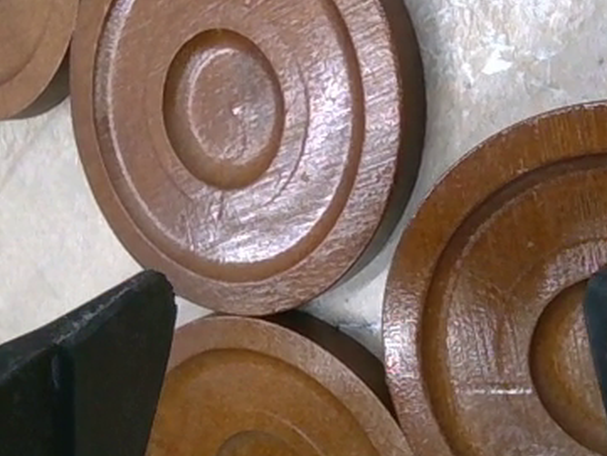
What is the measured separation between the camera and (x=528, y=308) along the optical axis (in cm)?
15.4

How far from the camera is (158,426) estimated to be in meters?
0.226

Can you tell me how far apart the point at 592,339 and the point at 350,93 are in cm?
7.5

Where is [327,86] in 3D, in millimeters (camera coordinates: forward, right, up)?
(169, 6, 33)

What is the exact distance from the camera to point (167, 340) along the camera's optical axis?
0.502 feet

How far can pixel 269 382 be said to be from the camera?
0.197 meters

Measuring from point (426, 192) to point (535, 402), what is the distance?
0.054 meters

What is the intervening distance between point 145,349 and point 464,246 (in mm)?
70

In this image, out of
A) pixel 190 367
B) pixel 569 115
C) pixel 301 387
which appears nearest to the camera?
pixel 569 115

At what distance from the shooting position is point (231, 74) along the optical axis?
0.190m

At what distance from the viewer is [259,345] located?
7.68 inches

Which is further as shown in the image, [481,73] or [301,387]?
[301,387]

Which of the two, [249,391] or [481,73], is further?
[249,391]

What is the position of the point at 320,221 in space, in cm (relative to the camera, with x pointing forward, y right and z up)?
(17.8, 0.5, 0.2)

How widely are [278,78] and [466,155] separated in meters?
0.053

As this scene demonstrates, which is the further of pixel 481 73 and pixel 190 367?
pixel 190 367

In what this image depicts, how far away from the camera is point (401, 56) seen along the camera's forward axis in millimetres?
158

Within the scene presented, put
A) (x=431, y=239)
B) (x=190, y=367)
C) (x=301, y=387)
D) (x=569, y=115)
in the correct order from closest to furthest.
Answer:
(x=569, y=115) → (x=431, y=239) → (x=301, y=387) → (x=190, y=367)

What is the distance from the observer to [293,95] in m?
0.177

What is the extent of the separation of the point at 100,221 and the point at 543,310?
0.146 meters

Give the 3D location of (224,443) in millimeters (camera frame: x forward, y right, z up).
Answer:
(214, -22, -61)

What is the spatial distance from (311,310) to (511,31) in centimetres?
8.9

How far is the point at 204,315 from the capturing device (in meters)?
0.220
